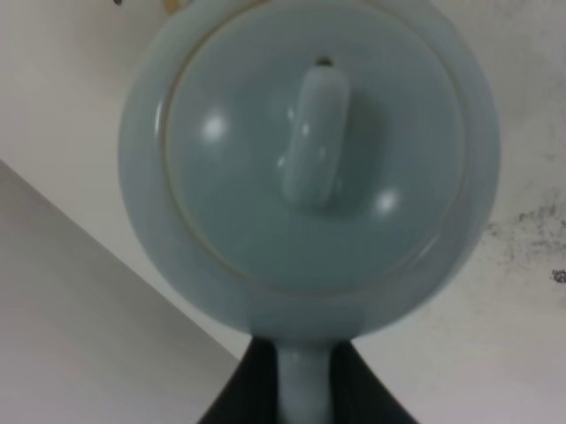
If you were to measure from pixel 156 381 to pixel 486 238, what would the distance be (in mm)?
322

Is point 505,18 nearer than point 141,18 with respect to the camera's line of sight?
Yes

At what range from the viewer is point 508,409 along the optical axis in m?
0.352

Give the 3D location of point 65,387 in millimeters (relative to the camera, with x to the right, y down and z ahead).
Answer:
(-177, 145, 443)

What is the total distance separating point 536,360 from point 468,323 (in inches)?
1.68

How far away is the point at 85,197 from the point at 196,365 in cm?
18.2

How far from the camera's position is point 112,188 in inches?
14.07

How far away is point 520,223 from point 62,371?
372mm

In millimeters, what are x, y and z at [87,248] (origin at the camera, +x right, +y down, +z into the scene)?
(-157, 31, 435)

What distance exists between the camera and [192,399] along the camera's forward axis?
1.549 ft

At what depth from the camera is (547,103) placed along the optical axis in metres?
0.196

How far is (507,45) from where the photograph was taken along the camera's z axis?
7.35 inches

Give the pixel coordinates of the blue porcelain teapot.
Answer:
[309,169]

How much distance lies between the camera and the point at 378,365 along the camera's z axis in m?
0.380

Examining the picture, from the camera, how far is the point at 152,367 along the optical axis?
46.4 cm

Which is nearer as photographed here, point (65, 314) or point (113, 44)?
point (113, 44)

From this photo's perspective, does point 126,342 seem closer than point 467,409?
No

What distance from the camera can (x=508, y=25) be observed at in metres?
0.182
